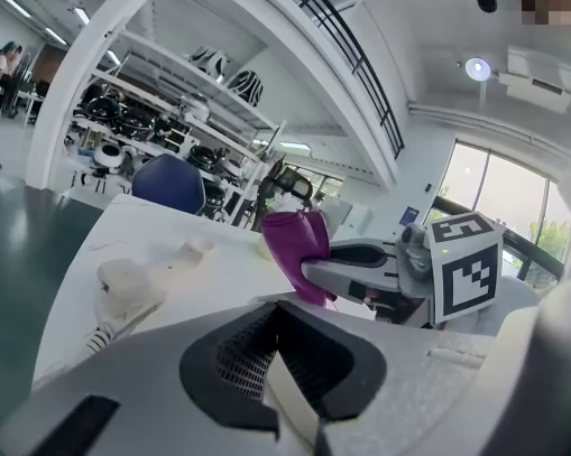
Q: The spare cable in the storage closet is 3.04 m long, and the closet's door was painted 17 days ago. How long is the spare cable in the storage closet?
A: The spare cable is 3.04 m long.
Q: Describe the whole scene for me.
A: A white table stands in a bright workshop-like room, with a black gripper in the foreground and another gripper with black-and-white square markers by a purple object. A dark blue chair and shelves full of equipment are behind the table. Large windows on the right let in daylight, and there is a raised level with a black railing above.
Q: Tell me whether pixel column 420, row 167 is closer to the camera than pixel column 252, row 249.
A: no
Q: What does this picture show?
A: It shows a wide-angle view from a gripper over a white table, with a second gripper at a purple object in a large room with shelves and windows.
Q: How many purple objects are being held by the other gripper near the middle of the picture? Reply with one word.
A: One
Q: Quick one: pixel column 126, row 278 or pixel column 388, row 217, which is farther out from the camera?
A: pixel column 388, row 217
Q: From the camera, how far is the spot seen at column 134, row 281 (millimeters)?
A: 138mm
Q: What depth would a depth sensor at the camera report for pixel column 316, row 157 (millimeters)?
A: 5032mm
